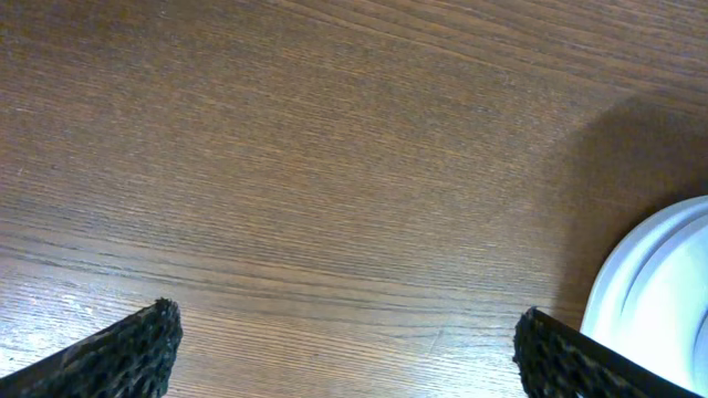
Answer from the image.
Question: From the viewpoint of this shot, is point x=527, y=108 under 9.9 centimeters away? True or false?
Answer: false

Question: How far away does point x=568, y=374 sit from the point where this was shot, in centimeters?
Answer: 7.6 centimeters

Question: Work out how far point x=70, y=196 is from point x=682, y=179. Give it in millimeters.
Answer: 362 millimeters

